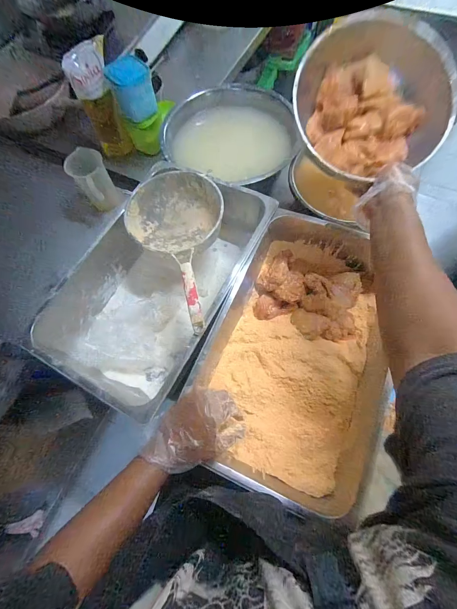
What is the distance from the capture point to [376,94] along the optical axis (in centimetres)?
51.3

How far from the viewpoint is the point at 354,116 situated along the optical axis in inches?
20.13

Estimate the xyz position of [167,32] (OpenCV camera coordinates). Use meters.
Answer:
(-0.234, -1.049, 1.060)

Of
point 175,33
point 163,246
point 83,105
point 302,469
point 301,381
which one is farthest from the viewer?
point 175,33

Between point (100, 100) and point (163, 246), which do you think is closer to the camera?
point (163, 246)

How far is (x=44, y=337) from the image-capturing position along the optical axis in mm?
568

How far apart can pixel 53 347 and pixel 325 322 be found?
0.59 m

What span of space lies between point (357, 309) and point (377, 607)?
0.57m

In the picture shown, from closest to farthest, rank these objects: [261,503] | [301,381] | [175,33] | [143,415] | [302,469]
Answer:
1. [261,503]
2. [143,415]
3. [302,469]
4. [301,381]
5. [175,33]

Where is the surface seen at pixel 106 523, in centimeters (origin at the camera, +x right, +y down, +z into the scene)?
(-15.2, 27.3, 34.4)

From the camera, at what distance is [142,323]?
2.173 feet

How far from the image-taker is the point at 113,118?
79.9 cm

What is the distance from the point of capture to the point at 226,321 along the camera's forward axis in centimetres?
59.8

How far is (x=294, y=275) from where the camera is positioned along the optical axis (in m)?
0.68

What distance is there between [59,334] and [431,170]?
8.690 feet

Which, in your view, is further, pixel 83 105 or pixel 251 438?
pixel 83 105

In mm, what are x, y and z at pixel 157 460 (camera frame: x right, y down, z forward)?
(-101, 222, 393)

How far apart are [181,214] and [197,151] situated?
0.26 meters

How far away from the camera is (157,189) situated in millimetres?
713

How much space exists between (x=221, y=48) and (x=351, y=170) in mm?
1051

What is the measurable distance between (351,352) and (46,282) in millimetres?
822

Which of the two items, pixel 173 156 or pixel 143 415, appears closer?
pixel 143 415

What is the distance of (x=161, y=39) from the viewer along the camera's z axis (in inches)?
41.23
